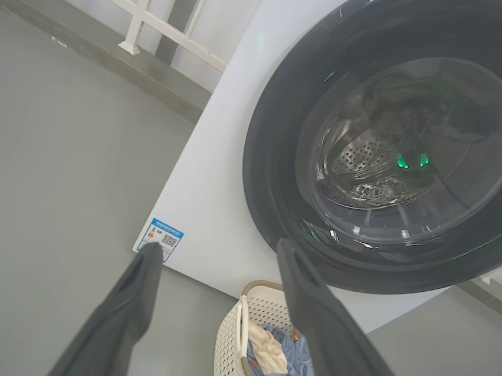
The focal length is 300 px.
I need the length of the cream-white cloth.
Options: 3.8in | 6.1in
3.8in

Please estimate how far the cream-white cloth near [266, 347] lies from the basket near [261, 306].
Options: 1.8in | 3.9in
3.9in

